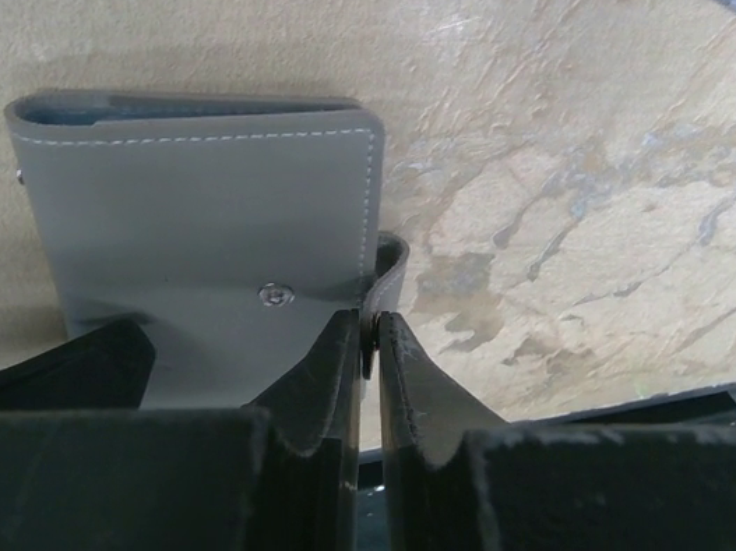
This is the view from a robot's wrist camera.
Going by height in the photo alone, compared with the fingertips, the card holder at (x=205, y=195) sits higher.
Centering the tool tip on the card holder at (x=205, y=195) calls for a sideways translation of 0.036m left.
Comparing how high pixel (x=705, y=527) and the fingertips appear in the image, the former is lower.
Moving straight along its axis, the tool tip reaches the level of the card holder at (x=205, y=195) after 0.012m.
